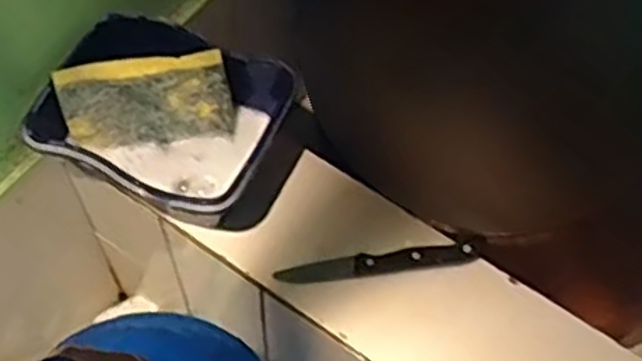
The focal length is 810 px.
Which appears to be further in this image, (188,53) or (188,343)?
(188,53)

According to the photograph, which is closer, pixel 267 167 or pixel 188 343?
pixel 188 343

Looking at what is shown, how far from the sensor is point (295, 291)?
0.69 metres

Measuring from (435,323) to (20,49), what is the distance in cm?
41.4

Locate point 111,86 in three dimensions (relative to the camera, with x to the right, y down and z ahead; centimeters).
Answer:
(-18.0, -8.1, 68.8)

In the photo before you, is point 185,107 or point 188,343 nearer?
point 188,343

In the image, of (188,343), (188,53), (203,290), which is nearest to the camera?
(188,343)

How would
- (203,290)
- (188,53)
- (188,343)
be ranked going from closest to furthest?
(188,343) → (188,53) → (203,290)

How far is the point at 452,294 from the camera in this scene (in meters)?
0.68

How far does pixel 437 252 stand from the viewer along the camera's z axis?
2.290ft

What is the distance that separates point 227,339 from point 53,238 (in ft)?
1.69

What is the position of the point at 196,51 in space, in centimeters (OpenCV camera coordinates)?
(-11.2, -11.6, 72.2)

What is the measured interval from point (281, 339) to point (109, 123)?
291mm

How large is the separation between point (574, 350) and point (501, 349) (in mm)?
58

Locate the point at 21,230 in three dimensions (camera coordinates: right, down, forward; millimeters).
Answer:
(-398, 66, 1061)

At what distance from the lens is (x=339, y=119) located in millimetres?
1017

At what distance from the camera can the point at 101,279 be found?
107.3 cm

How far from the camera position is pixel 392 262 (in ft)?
2.28

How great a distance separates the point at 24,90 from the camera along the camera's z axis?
69.7cm

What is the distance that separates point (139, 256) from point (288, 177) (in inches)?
13.56

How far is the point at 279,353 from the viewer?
2.801 feet

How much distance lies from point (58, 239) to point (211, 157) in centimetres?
45.1

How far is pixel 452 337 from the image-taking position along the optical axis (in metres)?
0.67
